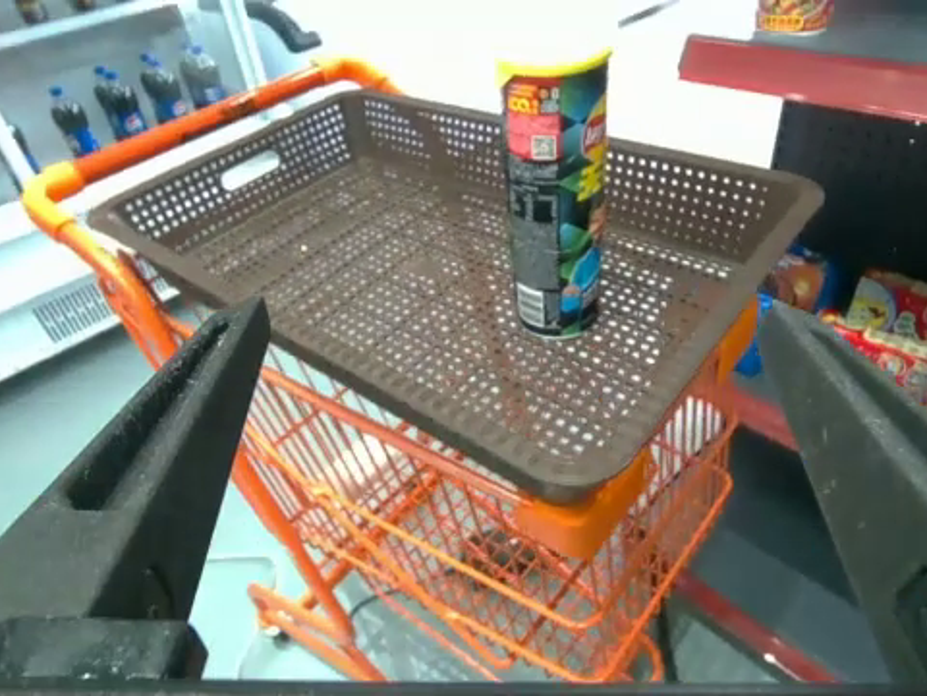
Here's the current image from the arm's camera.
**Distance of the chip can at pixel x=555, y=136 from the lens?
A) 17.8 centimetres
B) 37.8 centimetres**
B

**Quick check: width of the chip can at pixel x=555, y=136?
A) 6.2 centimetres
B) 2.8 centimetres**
A

